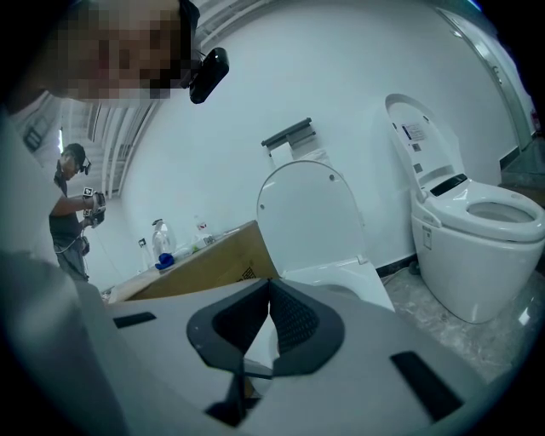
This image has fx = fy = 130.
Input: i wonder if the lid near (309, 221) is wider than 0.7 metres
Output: Nope.
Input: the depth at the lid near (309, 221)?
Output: Around 43.6 centimetres.
